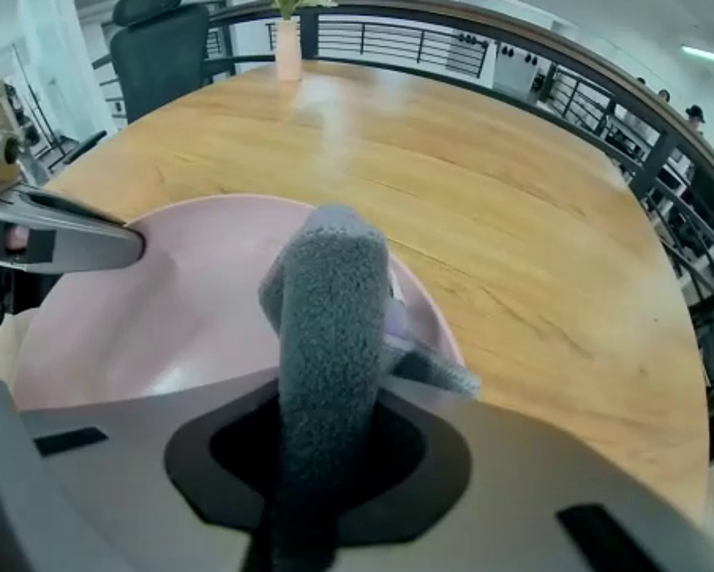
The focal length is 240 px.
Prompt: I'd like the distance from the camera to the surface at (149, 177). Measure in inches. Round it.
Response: Approx. 8 inches.

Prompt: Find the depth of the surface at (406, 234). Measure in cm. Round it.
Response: Approx. 18 centimeters.

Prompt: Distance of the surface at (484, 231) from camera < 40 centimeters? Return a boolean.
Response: True

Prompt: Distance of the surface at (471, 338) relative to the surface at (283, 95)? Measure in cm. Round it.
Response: Approx. 46 centimeters.

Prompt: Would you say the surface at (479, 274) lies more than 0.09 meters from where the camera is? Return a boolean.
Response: True

